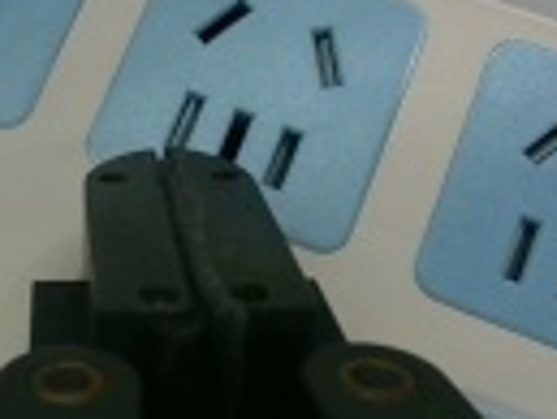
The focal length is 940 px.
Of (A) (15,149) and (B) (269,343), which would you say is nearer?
(B) (269,343)

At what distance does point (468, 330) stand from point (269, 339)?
0.044 m

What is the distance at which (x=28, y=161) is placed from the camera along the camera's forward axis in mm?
114

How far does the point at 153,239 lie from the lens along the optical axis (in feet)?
0.276

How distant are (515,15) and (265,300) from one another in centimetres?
6.2

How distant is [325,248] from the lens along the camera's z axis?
0.377 ft

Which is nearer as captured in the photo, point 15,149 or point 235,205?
point 235,205

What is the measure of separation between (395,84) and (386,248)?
0.020 m

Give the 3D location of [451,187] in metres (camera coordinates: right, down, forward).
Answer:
(0.020, -0.003, 0.118)

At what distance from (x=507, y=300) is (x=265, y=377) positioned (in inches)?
1.84

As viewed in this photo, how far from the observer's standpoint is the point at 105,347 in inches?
3.00

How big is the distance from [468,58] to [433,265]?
0.026m

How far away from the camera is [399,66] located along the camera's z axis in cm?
12.0

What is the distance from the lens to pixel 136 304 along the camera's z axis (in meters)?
0.077

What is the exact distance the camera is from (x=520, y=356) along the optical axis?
4.53 inches

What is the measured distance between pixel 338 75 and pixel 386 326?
3.1 cm

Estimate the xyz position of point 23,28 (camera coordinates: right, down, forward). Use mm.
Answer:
(-33, -24, 117)

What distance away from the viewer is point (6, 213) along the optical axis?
11.2 cm

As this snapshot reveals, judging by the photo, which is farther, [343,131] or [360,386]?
[343,131]

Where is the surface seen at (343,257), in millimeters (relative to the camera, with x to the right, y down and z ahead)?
(7, 6, 115)

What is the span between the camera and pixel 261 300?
0.079 meters
